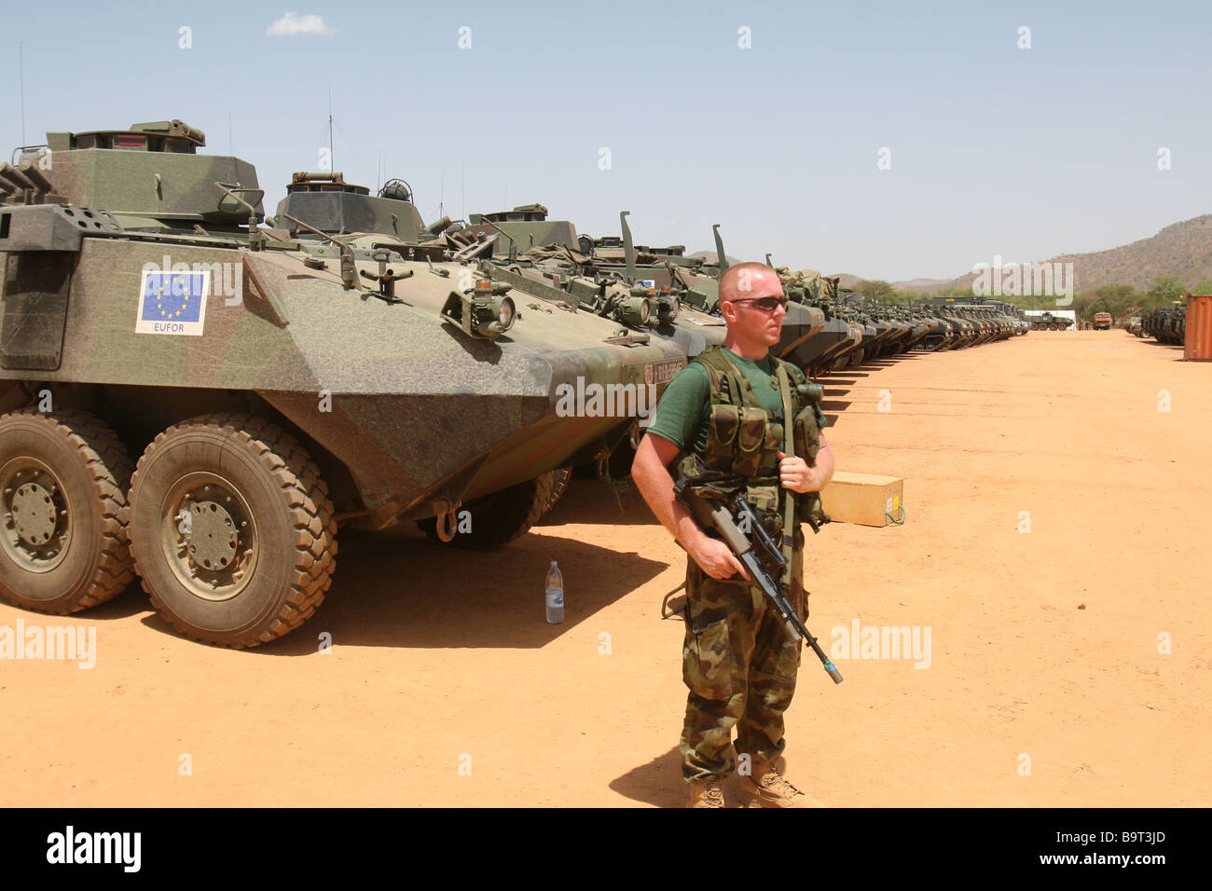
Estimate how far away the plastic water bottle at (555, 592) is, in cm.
605.9
